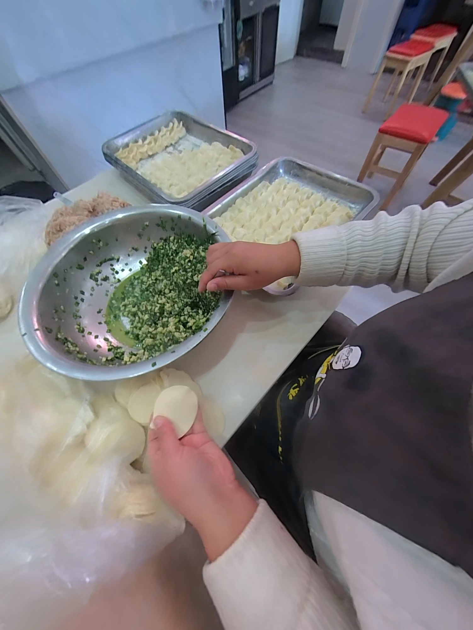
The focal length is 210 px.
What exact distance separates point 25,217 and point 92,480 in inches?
25.00

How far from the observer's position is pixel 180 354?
0.944 feet

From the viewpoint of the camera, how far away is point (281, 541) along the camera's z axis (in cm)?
19.7

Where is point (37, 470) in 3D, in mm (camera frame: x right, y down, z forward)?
(-240, 188, 257)

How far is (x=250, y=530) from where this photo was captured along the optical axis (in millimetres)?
190

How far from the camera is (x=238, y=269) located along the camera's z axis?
28.2 centimetres

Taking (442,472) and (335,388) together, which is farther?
(335,388)

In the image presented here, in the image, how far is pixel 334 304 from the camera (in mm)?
414

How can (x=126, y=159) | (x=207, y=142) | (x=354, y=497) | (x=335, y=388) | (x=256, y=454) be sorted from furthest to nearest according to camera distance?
(x=207, y=142) → (x=126, y=159) → (x=256, y=454) → (x=335, y=388) → (x=354, y=497)

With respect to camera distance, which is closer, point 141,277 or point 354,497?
point 354,497

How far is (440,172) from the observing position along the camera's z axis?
5.273 feet

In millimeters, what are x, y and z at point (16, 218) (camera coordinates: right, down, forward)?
(-559, -246, 543)

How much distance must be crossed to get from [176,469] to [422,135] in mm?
2067

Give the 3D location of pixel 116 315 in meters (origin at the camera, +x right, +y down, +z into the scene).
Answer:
(-0.242, 0.002, 0.434)

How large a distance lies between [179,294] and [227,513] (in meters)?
0.344

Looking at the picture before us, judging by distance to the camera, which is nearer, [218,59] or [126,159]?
[126,159]

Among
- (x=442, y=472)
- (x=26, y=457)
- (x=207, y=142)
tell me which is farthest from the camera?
(x=207, y=142)

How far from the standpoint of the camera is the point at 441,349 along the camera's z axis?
0.537 ft

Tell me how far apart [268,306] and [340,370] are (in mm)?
211

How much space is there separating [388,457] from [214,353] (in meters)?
0.275

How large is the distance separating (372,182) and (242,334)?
6.720ft

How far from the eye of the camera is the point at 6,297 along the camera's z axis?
0.440m

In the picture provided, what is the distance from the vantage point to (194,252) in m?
0.413
